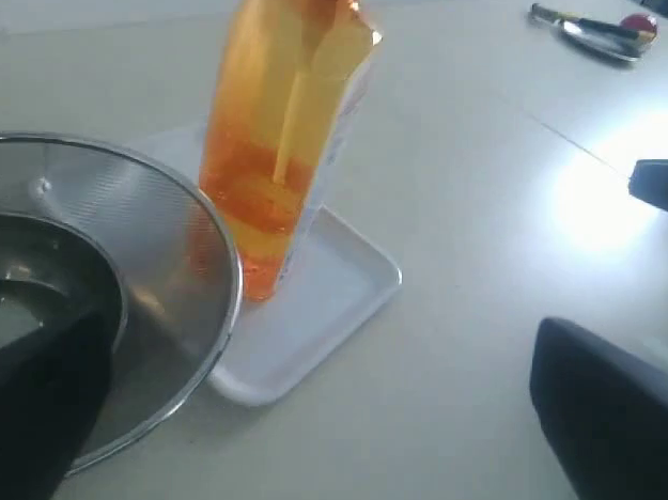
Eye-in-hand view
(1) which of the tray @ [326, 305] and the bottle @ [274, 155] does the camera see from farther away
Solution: tray
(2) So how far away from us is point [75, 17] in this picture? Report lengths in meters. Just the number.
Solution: 0.58
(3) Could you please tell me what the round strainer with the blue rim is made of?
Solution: Its rim is actually silver; it looks like metal.
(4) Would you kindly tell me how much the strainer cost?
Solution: I'm sorry, but I can't tell its price from a photo.
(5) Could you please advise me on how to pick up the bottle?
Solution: Grip its sides gently and keep it upright.
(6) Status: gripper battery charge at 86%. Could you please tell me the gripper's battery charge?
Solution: The gripper's battery charge is 86%.
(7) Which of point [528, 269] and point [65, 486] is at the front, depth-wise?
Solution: point [65, 486]
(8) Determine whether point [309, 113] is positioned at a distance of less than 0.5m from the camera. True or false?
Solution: True.
